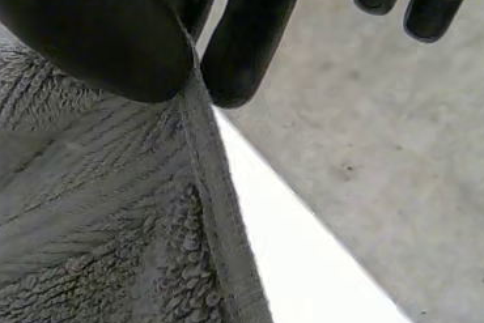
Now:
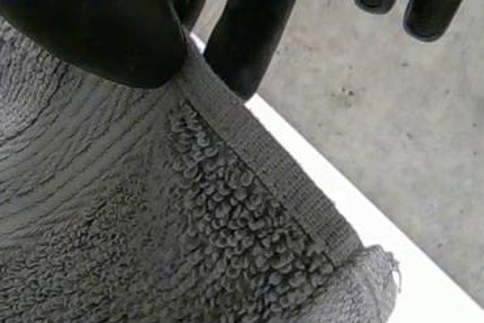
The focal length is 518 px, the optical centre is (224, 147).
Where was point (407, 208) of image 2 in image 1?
[395, 276]
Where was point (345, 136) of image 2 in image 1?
[343, 207]
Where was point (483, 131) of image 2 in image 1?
[466, 215]
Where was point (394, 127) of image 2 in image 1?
[387, 203]
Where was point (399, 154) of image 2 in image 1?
[390, 228]
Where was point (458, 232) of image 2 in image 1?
[440, 302]
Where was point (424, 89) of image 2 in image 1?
[415, 172]
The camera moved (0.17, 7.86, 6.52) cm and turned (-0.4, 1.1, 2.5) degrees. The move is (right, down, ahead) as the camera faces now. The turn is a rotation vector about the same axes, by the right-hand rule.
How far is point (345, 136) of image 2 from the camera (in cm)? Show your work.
In image 1: (343, 207)
Lens distortion: small
Corrected for the turn = (343, 207) rotated by (0.4, -1.1, -2.5) degrees = (335, 198)
Shift in y = 198 − 136 = 62 px
Pixels from centre = 198 − 147 = 51 px
Depth = (focal length × move down − pixels from centre × move ahead) / shift = (518 × 7.86 − 51 × 6.52) / 62 = (4071.48 − 332.52) / 62 = 3738.96 / 62 = 60.3 cm
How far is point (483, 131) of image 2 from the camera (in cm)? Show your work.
In image 1: (466, 215)
Lens distortion: small
Corrected for the turn = (466, 215) rotated by (0.4, -1.1, -2.5) degrees = (456, 200)
Shift in y = 200 − 131 = 69 px
Pixels from centre = 200 − 147 = 53 px
Depth = (focal length × move down − pixels from centre × move ahead) / shift = (518 × 7.86 − 53 × 6.52) / 69 = (4071.48 − 345.56) / 69 = 3725.92 / 69 = 54.0 cm
